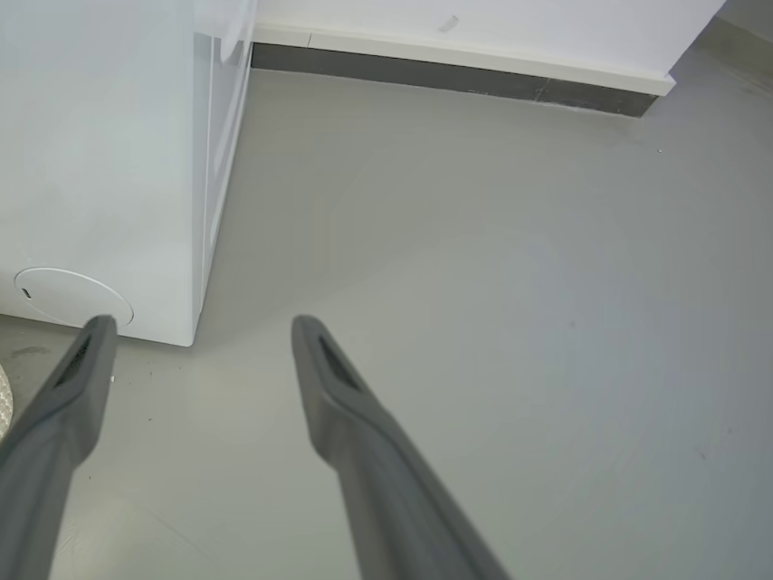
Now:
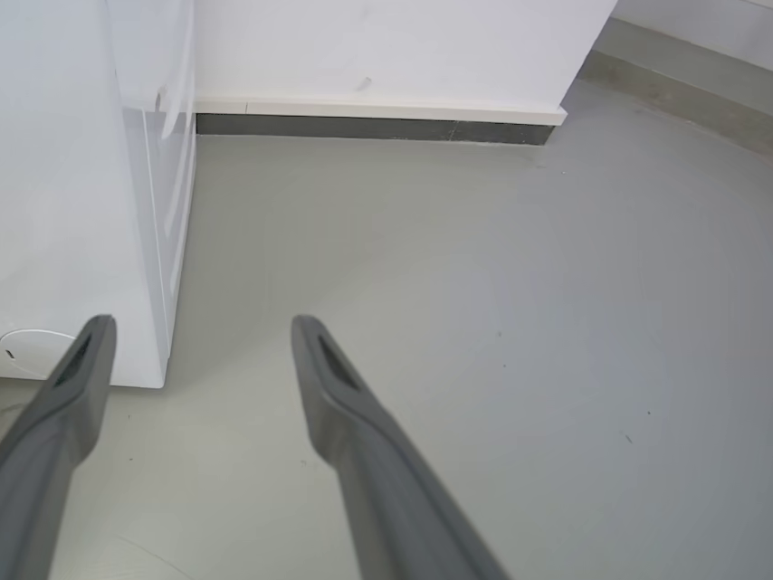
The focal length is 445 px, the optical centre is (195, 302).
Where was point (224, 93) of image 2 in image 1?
[288, 21]
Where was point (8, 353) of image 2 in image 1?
[24, 292]
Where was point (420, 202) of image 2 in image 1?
[496, 167]
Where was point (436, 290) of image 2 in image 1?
[505, 268]
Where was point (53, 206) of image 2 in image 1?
[89, 117]
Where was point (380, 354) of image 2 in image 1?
[435, 334]
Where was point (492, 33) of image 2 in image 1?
out of view
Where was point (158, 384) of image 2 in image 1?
[187, 341]
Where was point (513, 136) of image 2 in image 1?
[609, 102]
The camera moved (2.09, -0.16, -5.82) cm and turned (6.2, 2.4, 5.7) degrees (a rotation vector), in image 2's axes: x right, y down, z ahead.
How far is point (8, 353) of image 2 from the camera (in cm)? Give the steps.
Match in image 1: (24, 292)
Lens distortion: small
Without the rotation = (24, 292) rotated by (-6.2, -2.4, -5.7) degrees = (4, 359)
Shift in y = 359 − 353 = 6 px, too small to triangulate
Depth by eye ≈ 47.5 cm
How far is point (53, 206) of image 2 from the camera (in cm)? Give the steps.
Match in image 1: (89, 117)
Lens distortion: small
Without the rotation = (89, 117) rotated by (-6.2, -2.4, -5.7) degrees = (58, 181)
Shift in y = 181 − 206 = -25 px
Pixels from centre = 181 − 302 = -121 px
Depth = (focal length × move down − pixels from centre × move ahead) ÷ shift = (445 × (-0.16) − (-121) × (-5.82)) ÷ (-25) = (-71.2 − 704.22) ÷ (-25) = -775.42 ÷ (-25) = 31.0 cm
